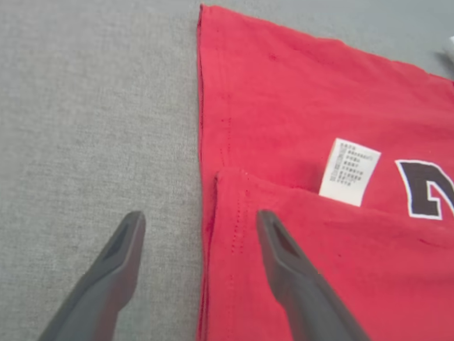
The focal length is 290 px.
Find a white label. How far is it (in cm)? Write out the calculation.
Pixel: (348, 171)
Edges: (339, 200), (358, 144)
Size in the image = √((358 − 339)² + (200 − 144)²) = 59 px
Actual size ≈ 3.2 cm
Depth = focal length × actual size ÷ size in the image = 290 × 3.2 ÷ 59 = 15.7 cm
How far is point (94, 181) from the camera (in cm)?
14.7
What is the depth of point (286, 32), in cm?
22.4
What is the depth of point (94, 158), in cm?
15.1
